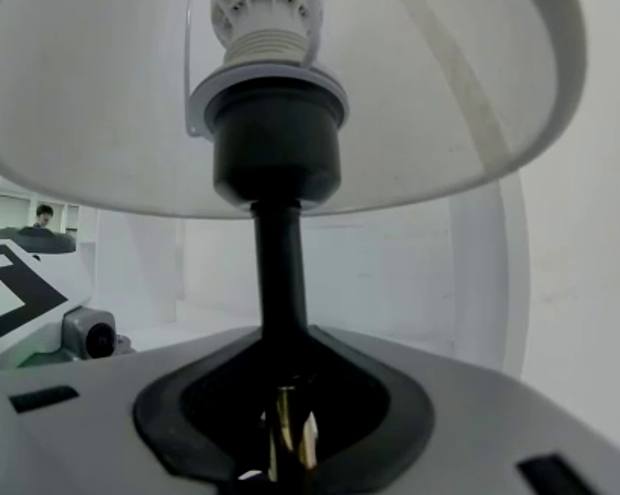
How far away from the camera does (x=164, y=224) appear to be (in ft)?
1.92

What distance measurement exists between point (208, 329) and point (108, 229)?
37.2 cm

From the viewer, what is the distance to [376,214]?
411 mm

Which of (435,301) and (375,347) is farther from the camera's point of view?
(435,301)

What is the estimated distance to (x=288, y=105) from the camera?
8.6 cm

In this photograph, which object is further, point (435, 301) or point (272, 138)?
point (435, 301)

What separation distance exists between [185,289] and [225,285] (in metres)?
0.17

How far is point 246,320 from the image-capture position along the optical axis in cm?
54.1

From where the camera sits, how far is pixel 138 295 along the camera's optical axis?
1.708 ft

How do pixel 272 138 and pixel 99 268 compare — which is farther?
pixel 99 268

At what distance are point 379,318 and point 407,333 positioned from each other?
0.06 m

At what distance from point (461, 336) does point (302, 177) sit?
386mm

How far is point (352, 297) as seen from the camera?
0.44m

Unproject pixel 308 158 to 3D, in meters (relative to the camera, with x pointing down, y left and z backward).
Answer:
(-0.035, 0.000, -0.087)

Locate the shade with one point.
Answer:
(403,32)

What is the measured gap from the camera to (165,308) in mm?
597

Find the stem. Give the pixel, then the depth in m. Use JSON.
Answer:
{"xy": [282, 276], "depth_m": 0.095}

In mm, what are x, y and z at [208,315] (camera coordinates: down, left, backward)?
(194, 276, -593)

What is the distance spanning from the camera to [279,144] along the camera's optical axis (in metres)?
0.08
